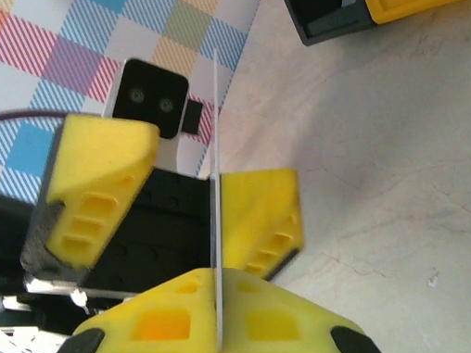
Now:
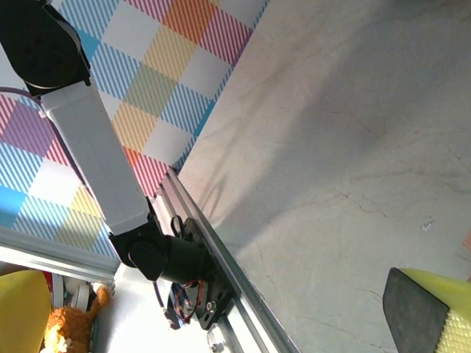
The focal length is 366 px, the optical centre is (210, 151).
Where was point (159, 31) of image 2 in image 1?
hidden
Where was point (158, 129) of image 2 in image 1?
hidden
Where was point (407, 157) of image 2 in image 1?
[392, 204]
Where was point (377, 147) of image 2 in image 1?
[359, 199]
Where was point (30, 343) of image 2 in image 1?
on the gripper
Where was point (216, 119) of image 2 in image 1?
hidden
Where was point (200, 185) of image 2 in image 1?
hidden
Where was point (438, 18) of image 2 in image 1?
[387, 59]
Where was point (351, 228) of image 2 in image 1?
[350, 298]
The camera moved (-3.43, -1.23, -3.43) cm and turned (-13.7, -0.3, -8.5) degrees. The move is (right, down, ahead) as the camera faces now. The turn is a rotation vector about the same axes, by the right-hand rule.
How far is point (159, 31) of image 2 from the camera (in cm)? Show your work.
Same point in image 1: hidden, so can't triangulate
Depth ≈ 72.5 cm
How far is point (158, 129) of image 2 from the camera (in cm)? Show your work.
Same point in image 1: hidden, so can't triangulate
Depth ≈ 79.1 cm
